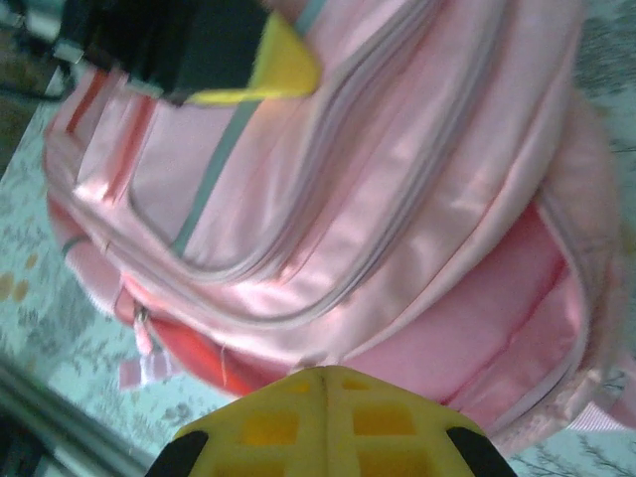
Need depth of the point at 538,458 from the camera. 22.0 centimeters.
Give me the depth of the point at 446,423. 6.4 centimeters.
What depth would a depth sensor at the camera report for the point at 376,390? 7.7 centimeters.
